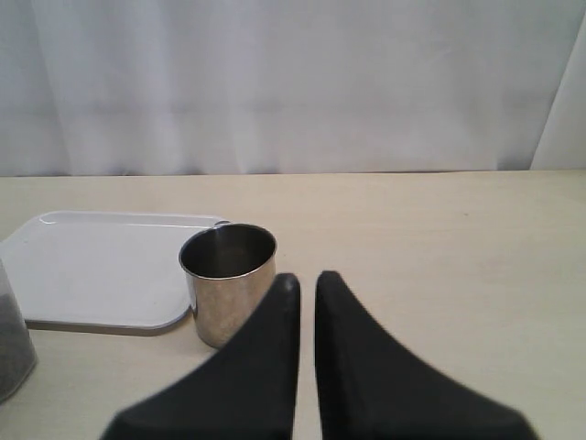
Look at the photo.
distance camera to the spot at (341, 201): 63.1 cm
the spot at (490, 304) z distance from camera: 43.1 cm
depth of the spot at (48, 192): 68.4 cm
